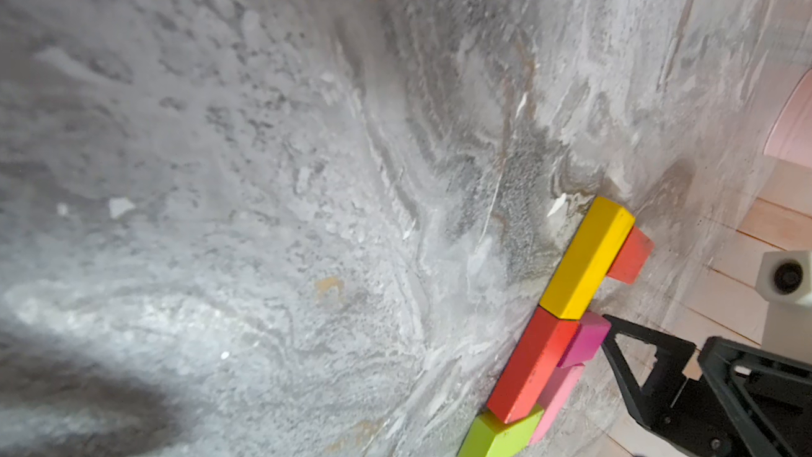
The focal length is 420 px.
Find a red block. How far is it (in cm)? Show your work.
Position in the image: (548, 332)
Opposite edges: (500, 420), (557, 318)
Apparent size = sqrt((557 - 500)**2 + (420 - 318)**2) = 117 px
Actual size ~ 6.0 cm
Depth = focal length * actual size / apparent size = 420 * 6.0 / 117 = 21.5 cm
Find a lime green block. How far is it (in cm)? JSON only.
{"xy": [495, 441], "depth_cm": 22.2}
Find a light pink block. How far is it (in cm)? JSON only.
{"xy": [565, 376], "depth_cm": 25.5}
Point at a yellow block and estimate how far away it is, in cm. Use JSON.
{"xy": [602, 231], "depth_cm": 20.1}
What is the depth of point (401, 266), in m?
0.128
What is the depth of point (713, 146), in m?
0.316
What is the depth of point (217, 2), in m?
0.067
